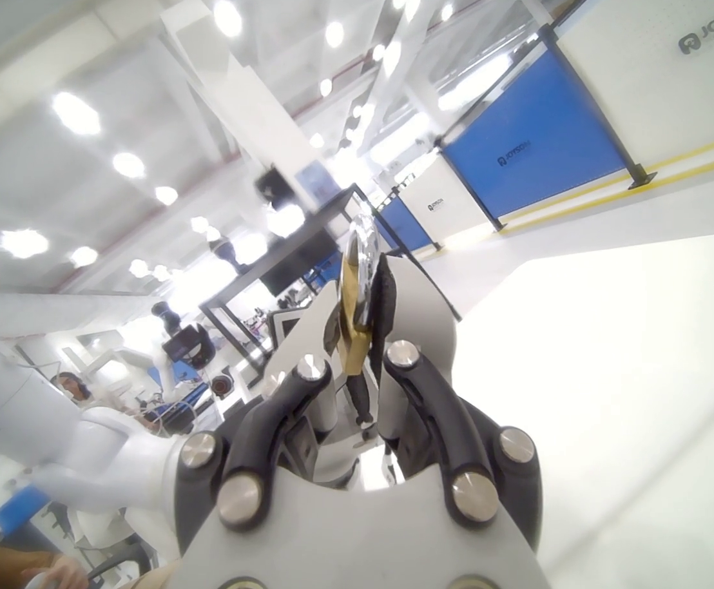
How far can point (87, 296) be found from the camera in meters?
4.12

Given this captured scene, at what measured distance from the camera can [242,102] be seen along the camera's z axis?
210.5 cm

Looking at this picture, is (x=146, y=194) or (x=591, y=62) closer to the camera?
(x=591, y=62)

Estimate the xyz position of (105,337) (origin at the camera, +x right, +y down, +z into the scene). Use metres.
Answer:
(-3.759, 0.652, 4.596)

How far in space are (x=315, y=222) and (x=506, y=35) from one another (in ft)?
15.39

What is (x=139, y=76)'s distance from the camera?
220.5 cm

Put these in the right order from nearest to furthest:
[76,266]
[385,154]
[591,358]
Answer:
1. [591,358]
2. [76,266]
3. [385,154]

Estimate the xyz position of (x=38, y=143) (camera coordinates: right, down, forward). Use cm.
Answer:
(-230.8, -108.9, 211.0)

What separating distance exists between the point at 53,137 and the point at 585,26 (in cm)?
358.4

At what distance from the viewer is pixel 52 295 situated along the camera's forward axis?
11.833ft

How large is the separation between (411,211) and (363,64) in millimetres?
1943

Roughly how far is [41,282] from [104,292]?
0.99 metres

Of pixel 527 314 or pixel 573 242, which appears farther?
pixel 573 242

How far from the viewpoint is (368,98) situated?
13.964 ft

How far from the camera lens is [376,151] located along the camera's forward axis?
498.4 centimetres

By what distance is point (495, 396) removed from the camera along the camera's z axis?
1.321 ft

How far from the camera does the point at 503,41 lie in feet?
13.18
